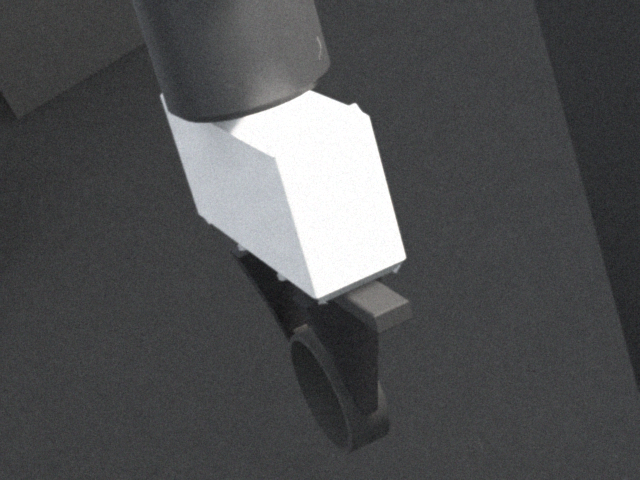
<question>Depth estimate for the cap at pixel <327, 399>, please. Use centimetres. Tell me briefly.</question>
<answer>Its depth is about 46.0 cm.</answer>
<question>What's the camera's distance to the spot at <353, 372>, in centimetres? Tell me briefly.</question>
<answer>The camera is 40.9 cm from the spot at <353, 372>.</answer>
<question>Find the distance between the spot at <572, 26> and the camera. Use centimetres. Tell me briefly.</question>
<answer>The depth is 67.9 cm.</answer>
